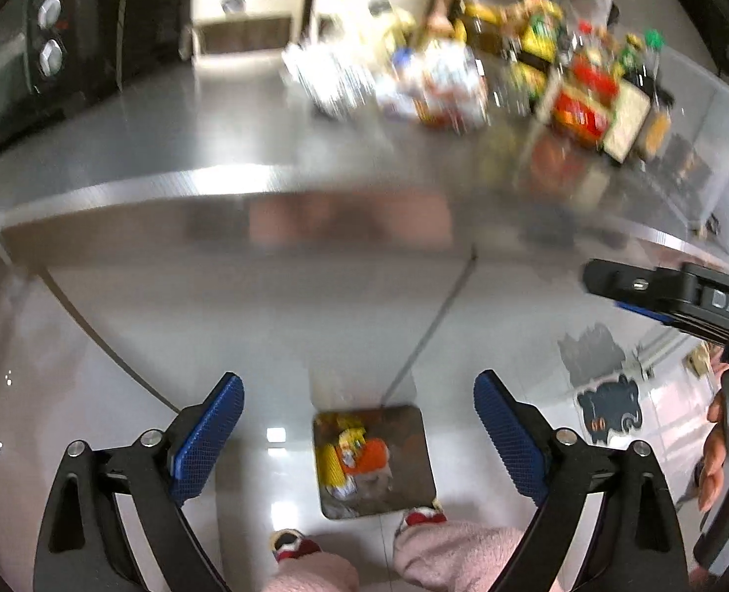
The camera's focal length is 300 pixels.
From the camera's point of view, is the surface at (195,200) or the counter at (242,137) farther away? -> The counter at (242,137).
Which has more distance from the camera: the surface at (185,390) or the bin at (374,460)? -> The bin at (374,460).
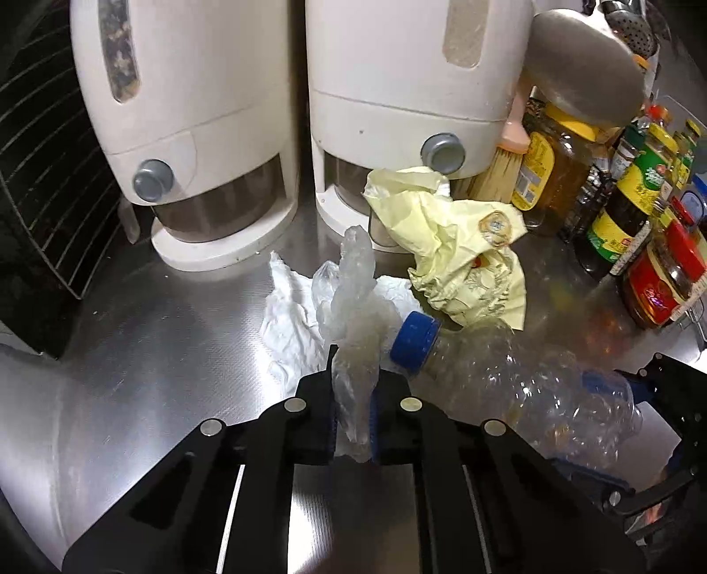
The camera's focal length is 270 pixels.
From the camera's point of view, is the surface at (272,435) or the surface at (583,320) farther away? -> The surface at (583,320).
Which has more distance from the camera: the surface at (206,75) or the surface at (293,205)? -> The surface at (293,205).
